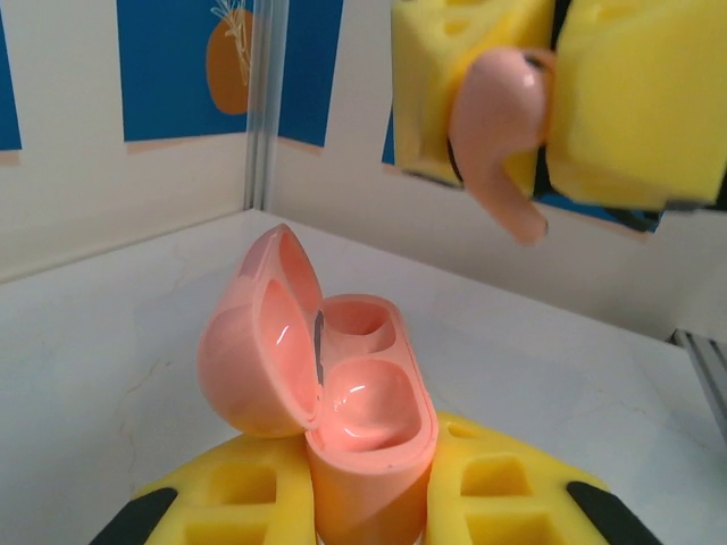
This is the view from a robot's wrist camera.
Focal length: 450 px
Give me the range from the camera to the spot at pixel (109,484). [centimeters]
28.1
What's the depth to the spot at pixel (585,450), in centimeters?
38.0
Tell me by how much the spot at pixel (218,437) is farther from the camera than the spot at pixel (384,304). [centimeters]
22.2
Could you tell me how far apart the spot at pixel (9,426) and the spot at pixel (384,304) really are, in centimeters?
33.6
Is the spot at pixel (638,483) more distant from the camera than 60 cm?
no
farther from camera: the spot at pixel (70,107) or the spot at pixel (9,426)?
spot at pixel (70,107)
